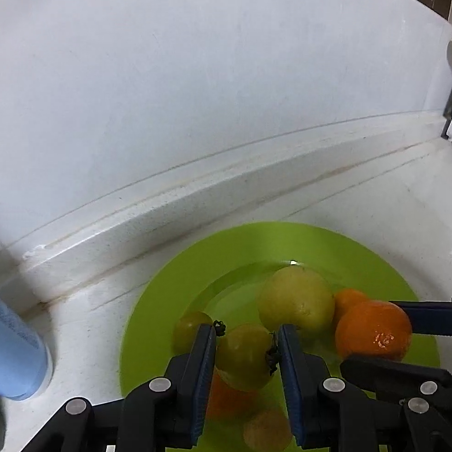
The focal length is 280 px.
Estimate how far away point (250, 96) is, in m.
0.203
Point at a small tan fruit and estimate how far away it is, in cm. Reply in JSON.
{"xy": [267, 431], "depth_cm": 13.2}
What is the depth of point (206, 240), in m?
0.220
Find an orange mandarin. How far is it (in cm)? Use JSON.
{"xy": [374, 330], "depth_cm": 12.3}
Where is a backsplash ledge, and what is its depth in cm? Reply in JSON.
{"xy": [204, 196], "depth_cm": 23.6}
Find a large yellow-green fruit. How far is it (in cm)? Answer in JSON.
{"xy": [296, 302], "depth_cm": 16.1}
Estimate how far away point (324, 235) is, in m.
0.230
